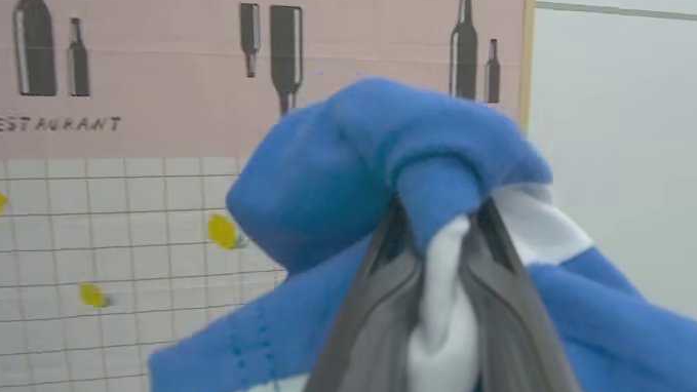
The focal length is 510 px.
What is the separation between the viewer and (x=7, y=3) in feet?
2.143

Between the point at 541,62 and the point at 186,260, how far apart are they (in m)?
0.715

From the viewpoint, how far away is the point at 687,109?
3.238ft

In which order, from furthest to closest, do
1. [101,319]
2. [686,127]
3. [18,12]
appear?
[686,127], [101,319], [18,12]

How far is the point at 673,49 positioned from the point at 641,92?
0.119 m

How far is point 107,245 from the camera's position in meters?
0.740

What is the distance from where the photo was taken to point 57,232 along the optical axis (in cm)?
72.7

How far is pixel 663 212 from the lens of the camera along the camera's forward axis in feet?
3.397

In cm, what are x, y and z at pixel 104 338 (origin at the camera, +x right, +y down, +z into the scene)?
(-34.4, 20.0, 77.0)

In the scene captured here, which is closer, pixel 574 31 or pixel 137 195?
pixel 137 195

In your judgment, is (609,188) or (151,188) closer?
(151,188)

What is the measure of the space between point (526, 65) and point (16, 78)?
27.93 inches

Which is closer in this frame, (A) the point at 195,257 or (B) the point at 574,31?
(A) the point at 195,257

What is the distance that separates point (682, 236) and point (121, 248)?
1.117 m

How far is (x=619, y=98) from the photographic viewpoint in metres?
0.959

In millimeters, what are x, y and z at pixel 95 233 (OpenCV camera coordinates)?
(-341, 49, 734)

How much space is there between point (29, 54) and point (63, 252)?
0.865 feet

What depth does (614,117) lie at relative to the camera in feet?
3.171

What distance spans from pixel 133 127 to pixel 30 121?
0.123 meters

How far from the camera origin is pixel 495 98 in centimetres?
74.4

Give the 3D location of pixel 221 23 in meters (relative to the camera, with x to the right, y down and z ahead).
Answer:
(-0.171, -0.236, 0.691)

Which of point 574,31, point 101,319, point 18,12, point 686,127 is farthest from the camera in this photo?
point 686,127

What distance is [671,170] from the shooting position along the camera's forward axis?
1015 mm
